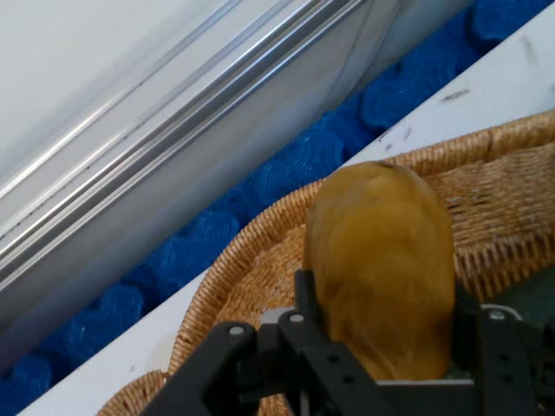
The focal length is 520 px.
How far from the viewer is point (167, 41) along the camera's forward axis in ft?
1.50

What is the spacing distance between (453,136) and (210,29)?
0.740 ft

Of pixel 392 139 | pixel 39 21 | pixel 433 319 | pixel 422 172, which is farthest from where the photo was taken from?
pixel 39 21

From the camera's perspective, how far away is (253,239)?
0.941 ft

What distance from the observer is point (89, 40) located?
0.46m

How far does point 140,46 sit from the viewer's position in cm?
46.0

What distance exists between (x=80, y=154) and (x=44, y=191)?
0.05 meters

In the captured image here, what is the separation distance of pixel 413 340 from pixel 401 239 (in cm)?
2.9

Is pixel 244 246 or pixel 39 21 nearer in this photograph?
pixel 244 246

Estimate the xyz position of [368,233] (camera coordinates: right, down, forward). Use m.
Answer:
(0.025, 0.007, 0.146)

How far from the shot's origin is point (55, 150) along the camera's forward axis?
480 millimetres

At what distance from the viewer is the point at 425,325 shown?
14.7 cm

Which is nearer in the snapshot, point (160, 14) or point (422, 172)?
point (422, 172)

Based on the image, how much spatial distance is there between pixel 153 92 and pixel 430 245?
0.38 m

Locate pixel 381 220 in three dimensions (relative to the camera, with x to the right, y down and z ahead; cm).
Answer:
(2.9, 0.4, 14.6)

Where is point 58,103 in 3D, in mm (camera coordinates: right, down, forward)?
(-195, -92, 469)

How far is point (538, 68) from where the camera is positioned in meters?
0.35

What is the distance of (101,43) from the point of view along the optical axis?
46.0 centimetres

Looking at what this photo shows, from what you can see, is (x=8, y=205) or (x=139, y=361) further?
(x=8, y=205)

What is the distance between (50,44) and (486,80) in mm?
357

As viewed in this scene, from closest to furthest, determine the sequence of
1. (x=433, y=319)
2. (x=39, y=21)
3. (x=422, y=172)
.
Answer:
(x=433, y=319) → (x=422, y=172) → (x=39, y=21)

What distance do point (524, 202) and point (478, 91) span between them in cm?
10.5

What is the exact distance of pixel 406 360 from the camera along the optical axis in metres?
0.15
